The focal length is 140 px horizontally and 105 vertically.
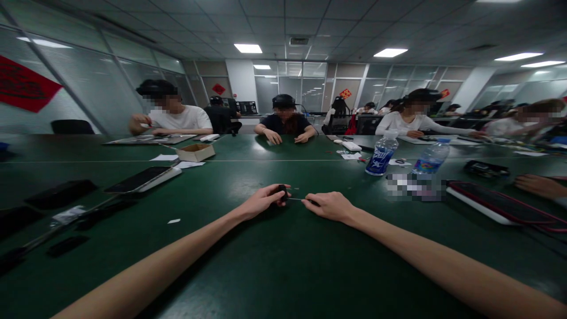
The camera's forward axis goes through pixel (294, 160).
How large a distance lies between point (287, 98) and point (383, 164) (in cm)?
91.3

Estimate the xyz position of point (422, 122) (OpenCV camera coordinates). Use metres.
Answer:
(1.254, -0.490, 1.346)

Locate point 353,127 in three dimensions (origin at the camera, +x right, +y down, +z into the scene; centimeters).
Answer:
(102.0, -75.2, 238.8)

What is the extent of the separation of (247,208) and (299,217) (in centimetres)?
12.5

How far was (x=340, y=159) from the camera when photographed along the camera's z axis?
27.86 inches

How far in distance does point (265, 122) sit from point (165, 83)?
2.419ft

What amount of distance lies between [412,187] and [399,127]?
1.104 metres

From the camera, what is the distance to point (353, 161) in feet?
2.291

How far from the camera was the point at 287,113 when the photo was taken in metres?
1.129

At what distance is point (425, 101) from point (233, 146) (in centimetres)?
166.1

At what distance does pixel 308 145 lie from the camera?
93.6cm

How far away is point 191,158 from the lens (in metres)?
0.627

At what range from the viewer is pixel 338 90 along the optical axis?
571.8 centimetres

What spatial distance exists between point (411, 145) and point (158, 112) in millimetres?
2203

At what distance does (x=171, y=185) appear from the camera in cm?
49.2

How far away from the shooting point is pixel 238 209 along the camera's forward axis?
29.0cm

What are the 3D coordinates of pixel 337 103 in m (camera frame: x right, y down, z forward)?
(0.760, -1.325, 2.437)

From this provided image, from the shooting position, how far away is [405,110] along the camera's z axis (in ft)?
4.164
